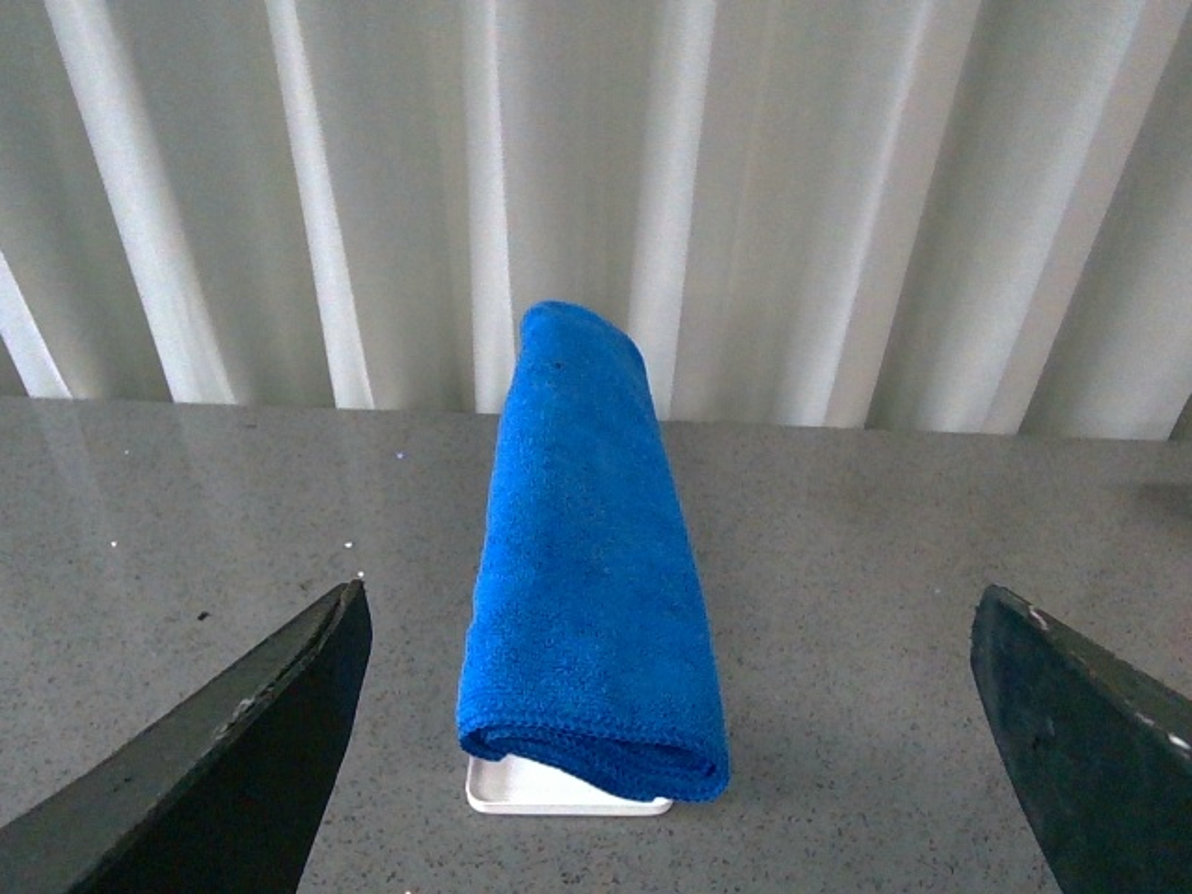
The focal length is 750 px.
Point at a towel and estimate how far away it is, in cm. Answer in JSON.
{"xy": [587, 559], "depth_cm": 33.1}
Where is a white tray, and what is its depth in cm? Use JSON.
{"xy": [559, 798], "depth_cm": 37.6}
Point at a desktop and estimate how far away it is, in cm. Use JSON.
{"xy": [224, 503], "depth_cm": 58.5}
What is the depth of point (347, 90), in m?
0.566
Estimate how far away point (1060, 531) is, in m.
0.605
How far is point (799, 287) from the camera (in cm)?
69.3
